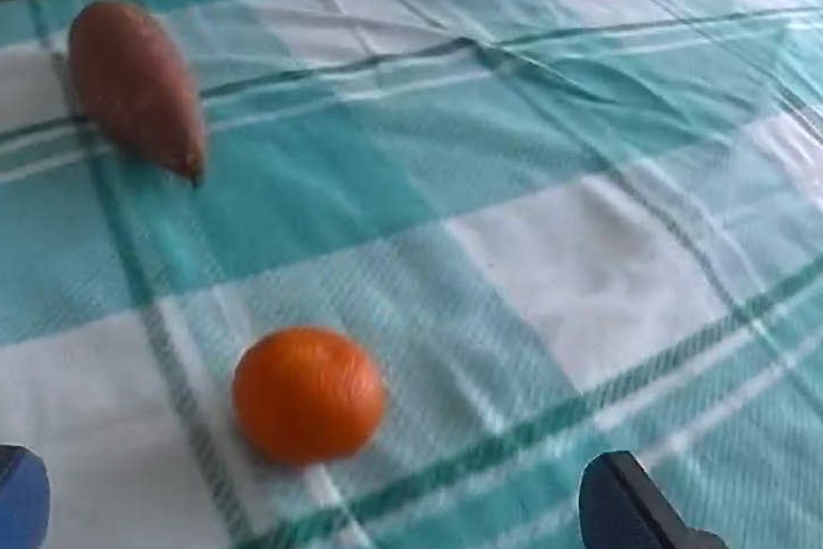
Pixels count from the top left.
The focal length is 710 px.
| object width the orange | 3.5 cm |
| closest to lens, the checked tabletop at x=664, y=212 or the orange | the orange |
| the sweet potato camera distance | 22.6 cm |
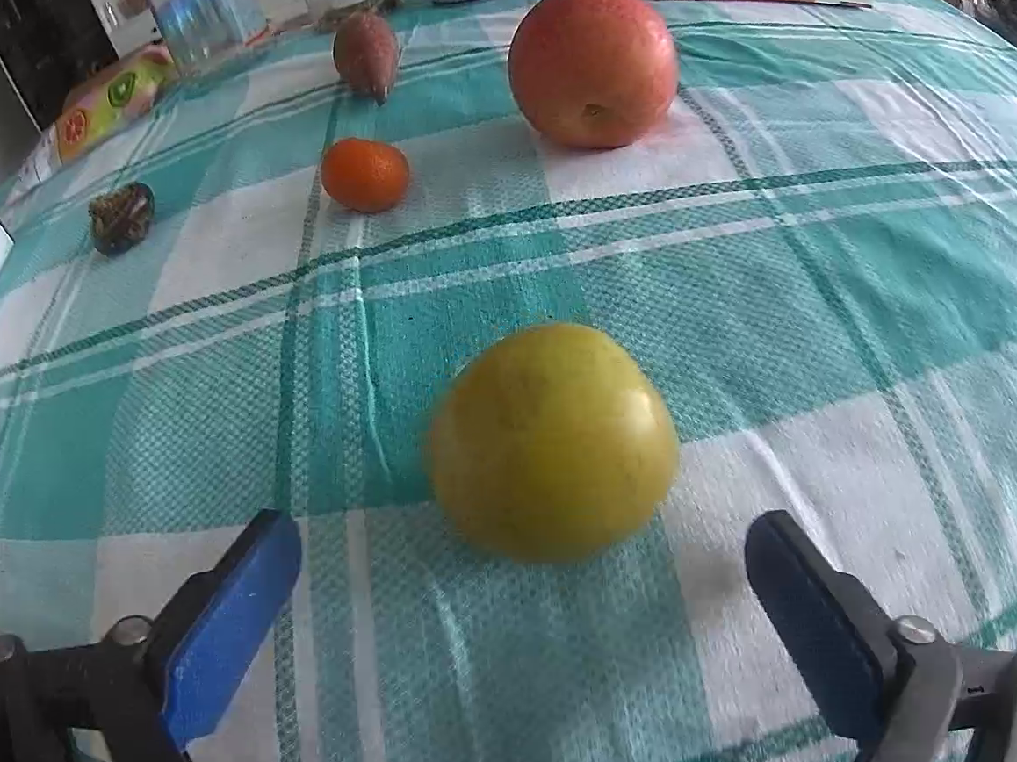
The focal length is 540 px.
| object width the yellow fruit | 5.0 cm |
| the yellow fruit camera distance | 9.4 cm |
